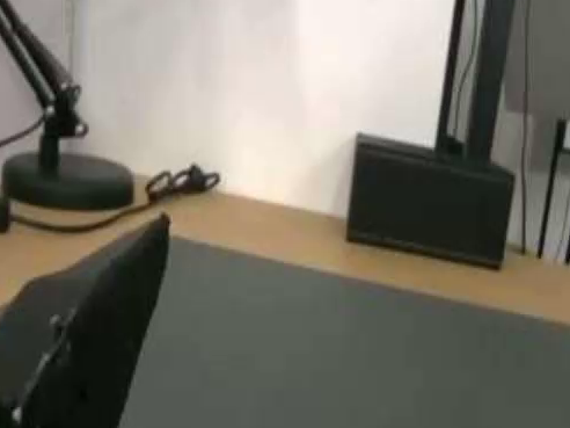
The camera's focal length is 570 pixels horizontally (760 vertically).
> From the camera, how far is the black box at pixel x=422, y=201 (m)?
0.695 m.
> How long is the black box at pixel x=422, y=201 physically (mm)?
194 mm.
